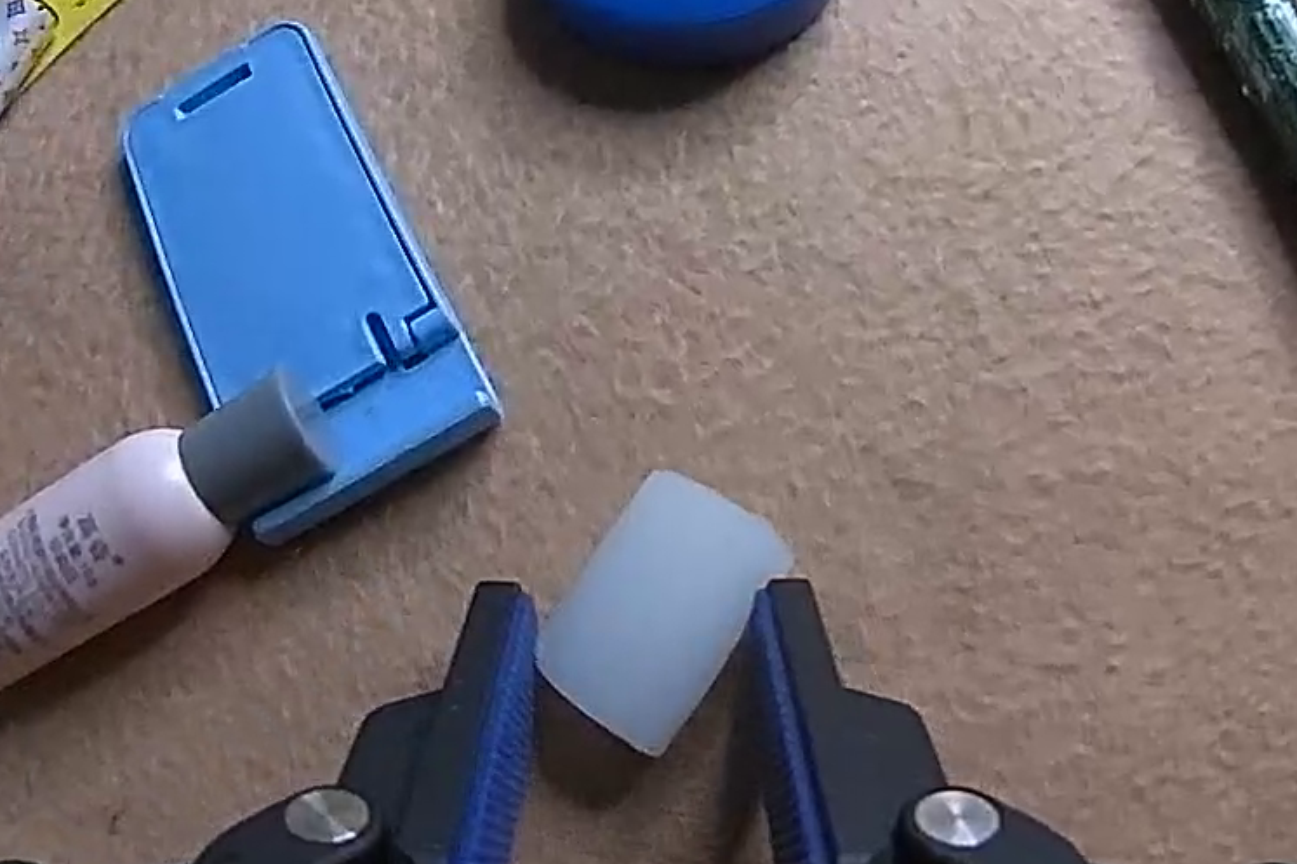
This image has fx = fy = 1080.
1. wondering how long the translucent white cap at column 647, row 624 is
29 millimetres
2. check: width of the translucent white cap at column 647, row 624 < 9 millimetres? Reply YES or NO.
NO
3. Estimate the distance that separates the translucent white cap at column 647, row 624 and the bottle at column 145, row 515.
63 millimetres
